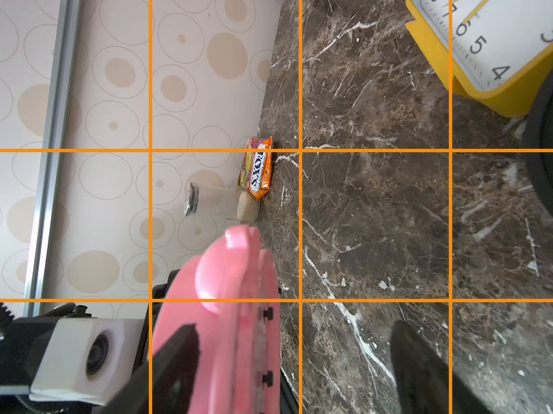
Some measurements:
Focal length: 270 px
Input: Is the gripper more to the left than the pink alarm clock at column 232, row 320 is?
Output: No.
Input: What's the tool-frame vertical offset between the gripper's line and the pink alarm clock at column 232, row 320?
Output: 11 mm up.
